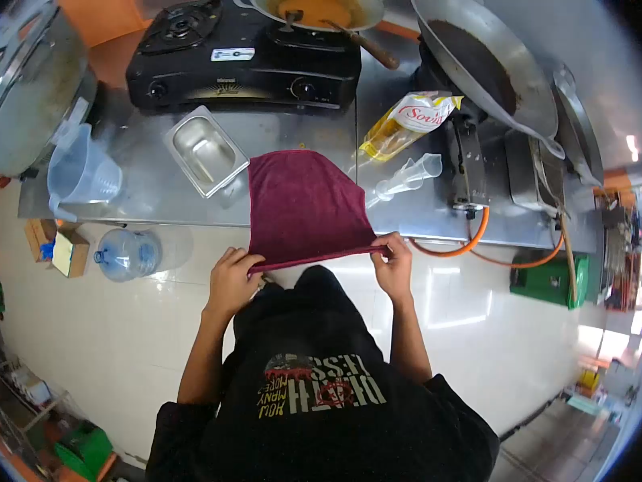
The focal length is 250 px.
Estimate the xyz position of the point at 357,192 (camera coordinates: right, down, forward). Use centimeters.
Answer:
(8.1, -10.8, 53.6)

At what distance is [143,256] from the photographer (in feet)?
3.168

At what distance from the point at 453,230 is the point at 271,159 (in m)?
0.505

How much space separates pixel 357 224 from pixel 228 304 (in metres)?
0.316

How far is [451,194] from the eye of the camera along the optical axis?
625mm

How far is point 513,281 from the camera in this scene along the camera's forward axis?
62.03 inches

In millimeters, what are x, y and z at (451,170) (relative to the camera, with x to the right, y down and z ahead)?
(379, -202, 619)

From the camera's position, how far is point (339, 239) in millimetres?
531

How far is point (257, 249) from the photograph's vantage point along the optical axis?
1.645ft

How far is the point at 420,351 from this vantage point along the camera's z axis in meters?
0.406

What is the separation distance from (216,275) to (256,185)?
21.6 centimetres

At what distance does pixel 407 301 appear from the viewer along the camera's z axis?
0.418 meters

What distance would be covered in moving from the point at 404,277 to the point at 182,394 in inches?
17.46

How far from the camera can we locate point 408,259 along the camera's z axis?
42.9 centimetres

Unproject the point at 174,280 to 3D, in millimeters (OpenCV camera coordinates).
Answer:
(-842, 230, 1229)

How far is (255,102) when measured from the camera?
49.5 cm
